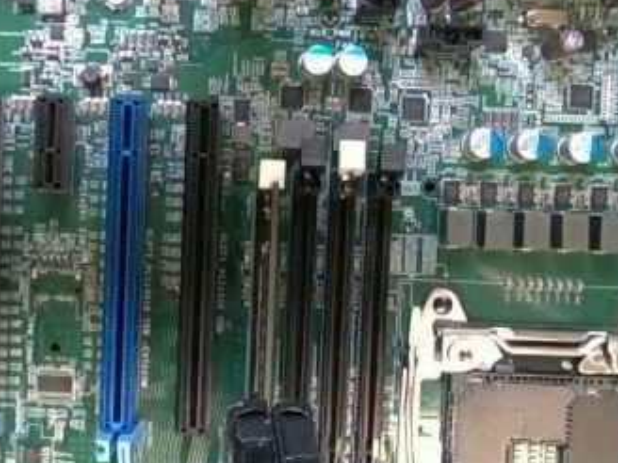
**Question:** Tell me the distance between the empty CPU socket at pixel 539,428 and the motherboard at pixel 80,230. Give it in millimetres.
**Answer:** ~139 mm.

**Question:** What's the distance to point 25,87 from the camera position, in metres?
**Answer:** ~0.198 m.

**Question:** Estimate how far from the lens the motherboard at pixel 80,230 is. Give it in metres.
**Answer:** ~0.202 m.

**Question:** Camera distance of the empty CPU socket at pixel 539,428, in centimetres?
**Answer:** ~21.5 cm.

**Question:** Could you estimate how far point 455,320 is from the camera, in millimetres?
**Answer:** ~212 mm.

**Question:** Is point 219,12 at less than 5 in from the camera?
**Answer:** No.

